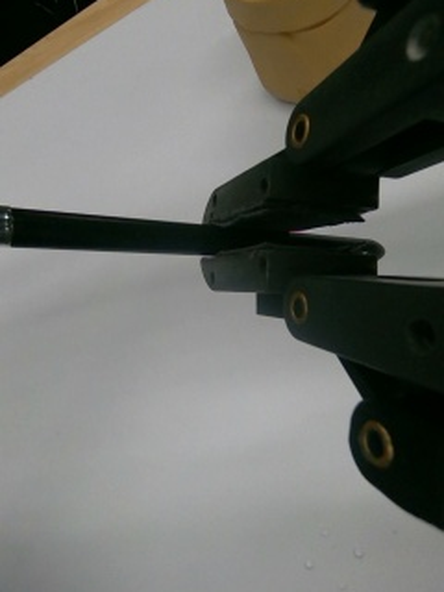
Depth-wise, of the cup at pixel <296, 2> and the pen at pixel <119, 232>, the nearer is the pen.
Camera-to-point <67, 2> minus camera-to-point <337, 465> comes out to 132.5 cm.
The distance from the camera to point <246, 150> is 25.8 cm.
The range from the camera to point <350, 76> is 5.8 cm.
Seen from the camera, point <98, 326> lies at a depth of 27.0 cm.
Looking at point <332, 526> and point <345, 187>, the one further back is point <332, 526>.
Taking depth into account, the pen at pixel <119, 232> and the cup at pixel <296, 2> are 15.9 cm apart.
